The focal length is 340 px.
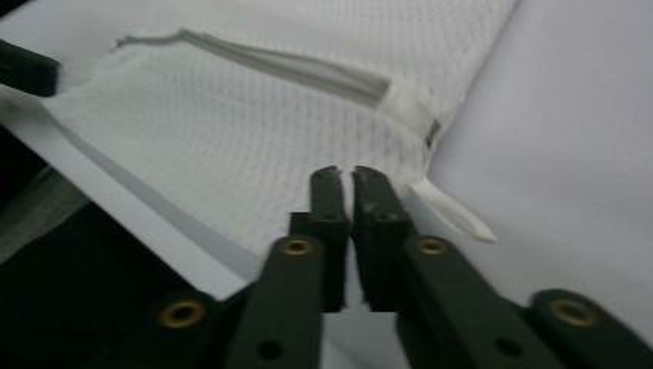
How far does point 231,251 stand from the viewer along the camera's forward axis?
0.155m

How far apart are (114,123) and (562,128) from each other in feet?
0.913

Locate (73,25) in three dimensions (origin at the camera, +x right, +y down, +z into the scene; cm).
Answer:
(-29.1, -18.3, 38.3)

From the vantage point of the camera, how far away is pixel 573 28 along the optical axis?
17.5 centimetres

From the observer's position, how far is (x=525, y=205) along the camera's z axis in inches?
5.18

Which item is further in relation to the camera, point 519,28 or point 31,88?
point 31,88

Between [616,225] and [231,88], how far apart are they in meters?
0.204

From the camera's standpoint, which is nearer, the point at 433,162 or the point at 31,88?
the point at 433,162

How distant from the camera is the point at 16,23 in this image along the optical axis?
17.48 inches

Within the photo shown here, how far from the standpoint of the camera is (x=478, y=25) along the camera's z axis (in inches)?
7.60

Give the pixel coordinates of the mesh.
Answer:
[230, 131]

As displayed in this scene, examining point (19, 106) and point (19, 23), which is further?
point (19, 23)

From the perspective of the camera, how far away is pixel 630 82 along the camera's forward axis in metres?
0.149

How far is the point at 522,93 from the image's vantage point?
162 millimetres

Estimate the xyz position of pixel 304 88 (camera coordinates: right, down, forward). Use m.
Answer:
(-0.012, -0.055, 0.192)

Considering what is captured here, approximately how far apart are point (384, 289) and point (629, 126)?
5.36 inches

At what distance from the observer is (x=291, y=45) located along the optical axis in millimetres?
226

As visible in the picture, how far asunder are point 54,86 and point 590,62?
33.8 centimetres
